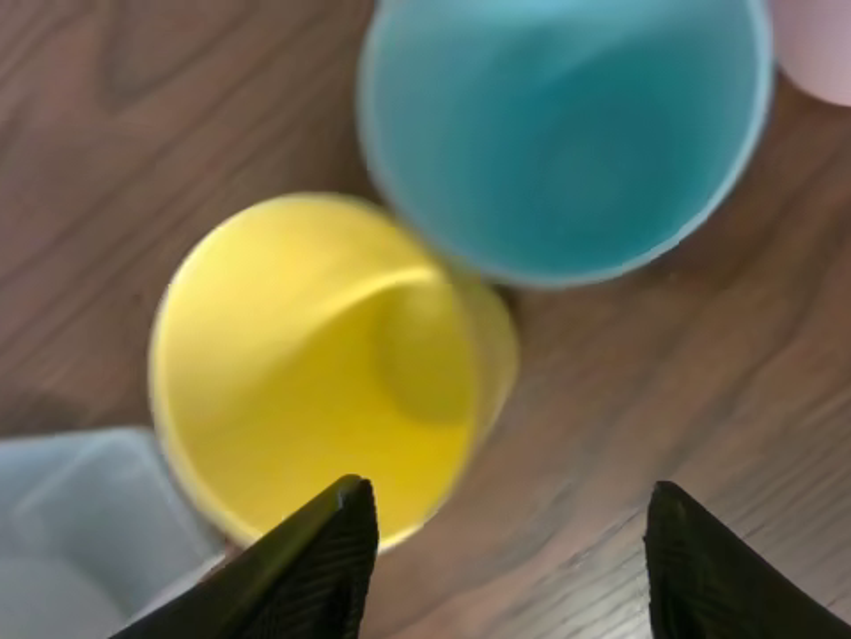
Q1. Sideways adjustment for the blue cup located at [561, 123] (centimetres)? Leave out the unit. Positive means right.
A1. 1.8

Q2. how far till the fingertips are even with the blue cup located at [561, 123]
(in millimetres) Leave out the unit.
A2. 122

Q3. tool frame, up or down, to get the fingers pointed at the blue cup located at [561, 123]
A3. up

